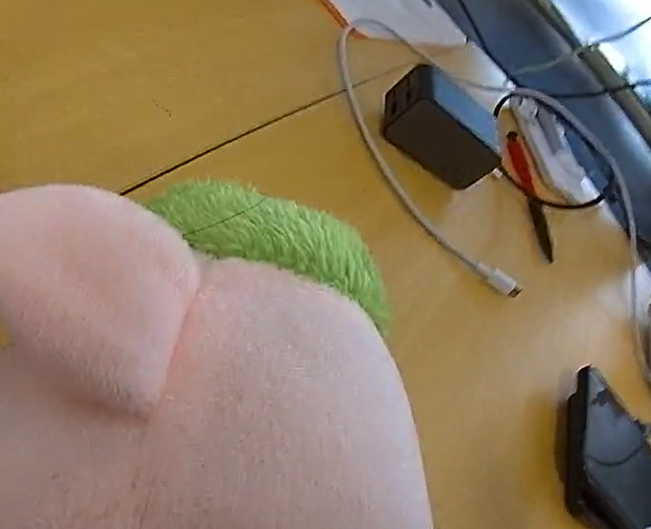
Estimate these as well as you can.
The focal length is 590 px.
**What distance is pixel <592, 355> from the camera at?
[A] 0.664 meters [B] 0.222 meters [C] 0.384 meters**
C

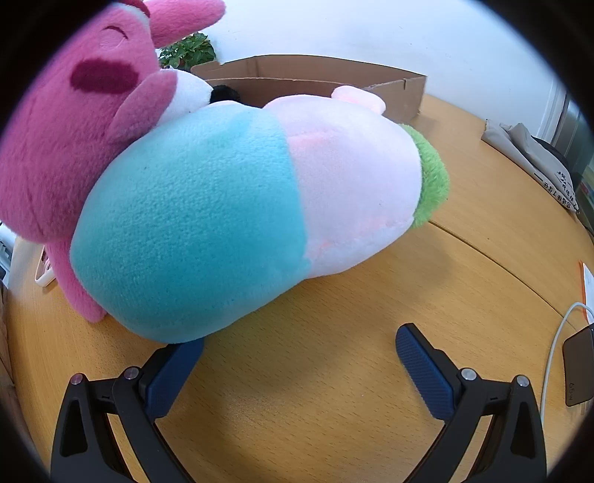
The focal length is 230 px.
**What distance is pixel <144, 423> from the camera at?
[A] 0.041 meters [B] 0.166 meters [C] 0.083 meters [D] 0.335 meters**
A

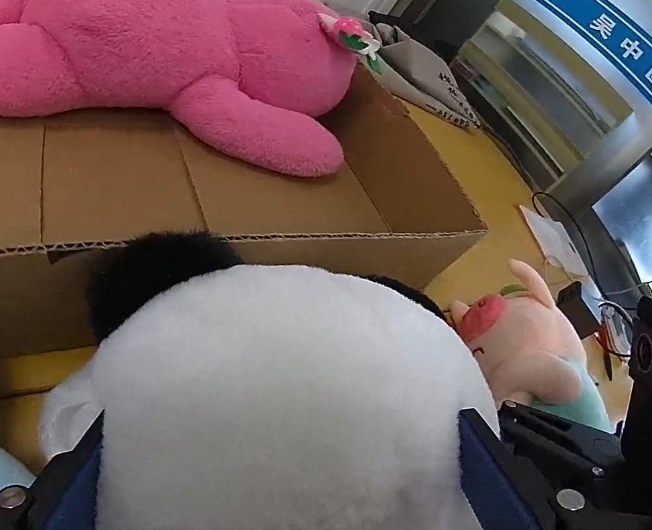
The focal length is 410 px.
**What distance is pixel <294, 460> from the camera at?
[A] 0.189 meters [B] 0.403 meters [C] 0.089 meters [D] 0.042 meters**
C

